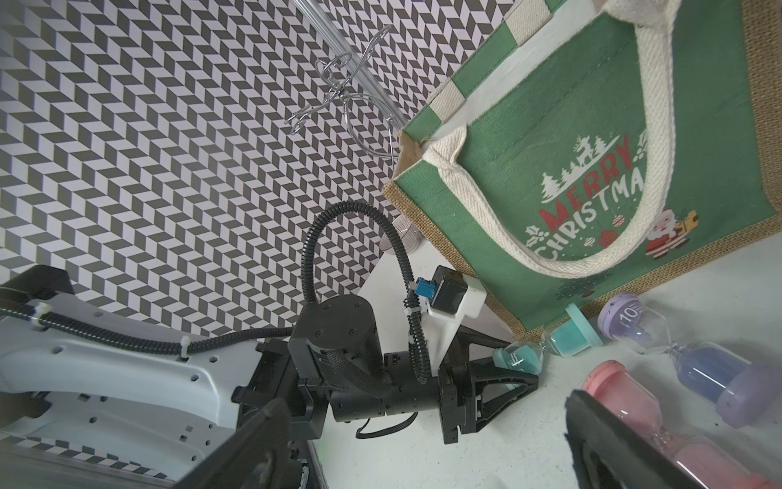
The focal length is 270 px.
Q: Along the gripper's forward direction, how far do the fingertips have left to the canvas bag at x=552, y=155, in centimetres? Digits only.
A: 12.9
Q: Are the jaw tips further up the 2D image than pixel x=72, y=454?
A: yes
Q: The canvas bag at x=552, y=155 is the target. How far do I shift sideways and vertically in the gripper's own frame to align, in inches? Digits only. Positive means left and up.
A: -3.6, 2.4
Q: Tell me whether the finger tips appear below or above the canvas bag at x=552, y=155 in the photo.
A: below
